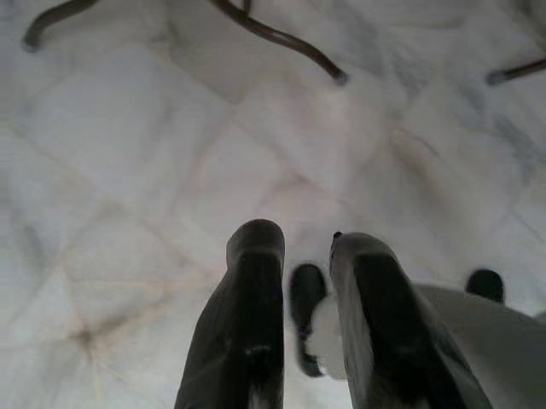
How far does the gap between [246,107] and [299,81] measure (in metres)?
0.127

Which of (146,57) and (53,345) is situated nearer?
(53,345)

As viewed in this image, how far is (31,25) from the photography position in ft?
2.665

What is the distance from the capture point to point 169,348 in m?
0.657

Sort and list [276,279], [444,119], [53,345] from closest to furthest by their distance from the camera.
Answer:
[276,279]
[53,345]
[444,119]

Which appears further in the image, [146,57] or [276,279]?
[146,57]

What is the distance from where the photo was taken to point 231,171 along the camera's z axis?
2.289 ft

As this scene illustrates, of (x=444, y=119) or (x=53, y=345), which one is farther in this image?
(x=444, y=119)

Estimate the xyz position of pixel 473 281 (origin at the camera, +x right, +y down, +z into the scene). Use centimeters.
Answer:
(38.3, 14.8, 67.8)

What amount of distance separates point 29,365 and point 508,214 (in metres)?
0.964

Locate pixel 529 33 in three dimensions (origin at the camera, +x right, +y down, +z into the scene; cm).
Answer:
(61.4, -41.5, 85.2)

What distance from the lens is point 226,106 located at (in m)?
0.732

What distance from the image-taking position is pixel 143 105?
765mm

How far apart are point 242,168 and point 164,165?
0.159 m

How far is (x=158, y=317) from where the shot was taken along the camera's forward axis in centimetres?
66.3

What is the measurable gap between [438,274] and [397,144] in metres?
0.272

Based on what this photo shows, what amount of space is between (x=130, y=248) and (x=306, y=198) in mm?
354

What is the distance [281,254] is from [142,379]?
0.686m

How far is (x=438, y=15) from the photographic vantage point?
844 millimetres

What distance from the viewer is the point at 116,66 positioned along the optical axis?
0.816 metres

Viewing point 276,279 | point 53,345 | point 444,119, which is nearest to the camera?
point 276,279

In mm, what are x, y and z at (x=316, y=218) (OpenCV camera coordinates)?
(79, 27, 690)

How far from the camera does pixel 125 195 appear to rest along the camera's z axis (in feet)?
2.285
